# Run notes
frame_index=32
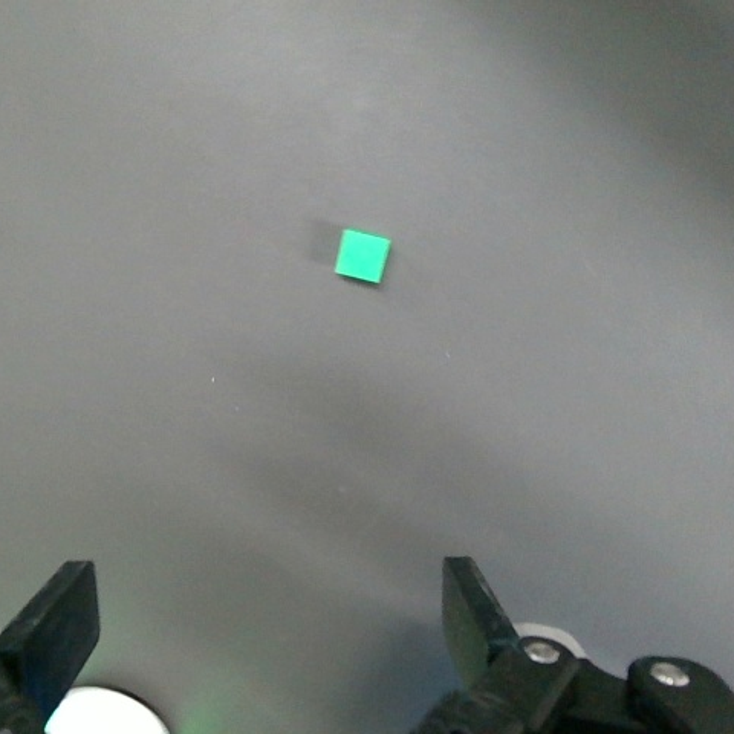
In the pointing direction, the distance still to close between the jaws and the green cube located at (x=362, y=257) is 318mm.
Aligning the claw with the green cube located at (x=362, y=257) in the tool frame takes 53mm right and 127mm up.
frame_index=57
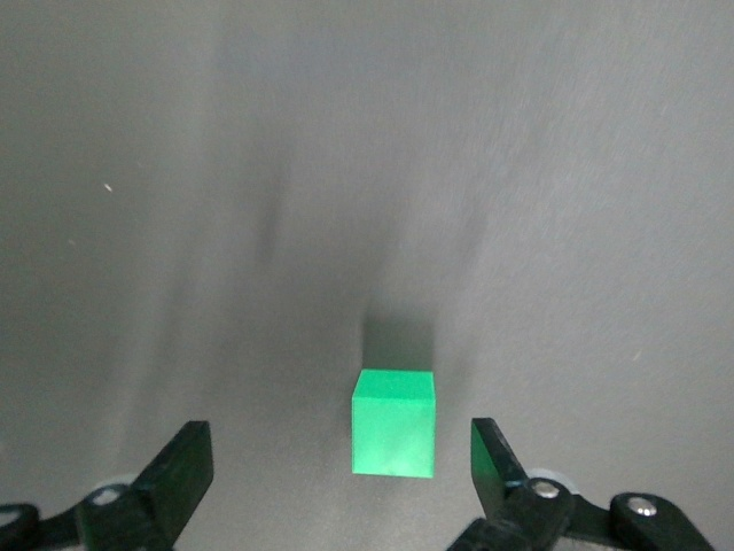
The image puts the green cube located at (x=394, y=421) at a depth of 183mm.
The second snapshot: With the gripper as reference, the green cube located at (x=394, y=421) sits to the right.
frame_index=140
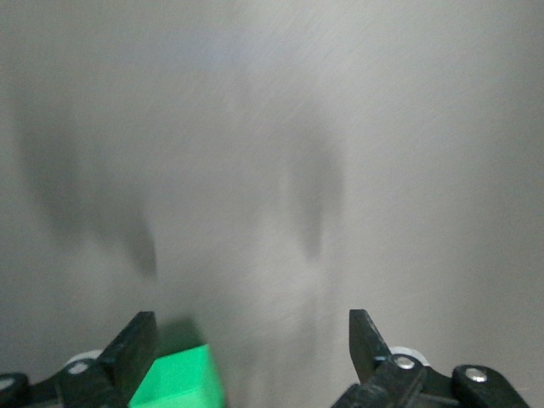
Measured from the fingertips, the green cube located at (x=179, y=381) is 44mm away.
